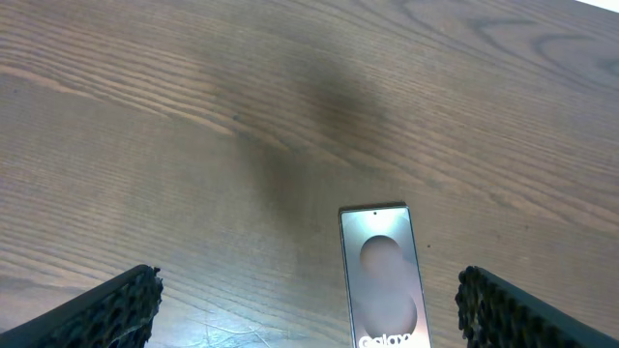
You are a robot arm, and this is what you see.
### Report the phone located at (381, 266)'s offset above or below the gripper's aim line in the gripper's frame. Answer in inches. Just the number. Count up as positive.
-6.0

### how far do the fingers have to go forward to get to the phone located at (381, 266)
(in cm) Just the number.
17.6

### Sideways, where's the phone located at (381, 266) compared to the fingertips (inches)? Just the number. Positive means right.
2.8

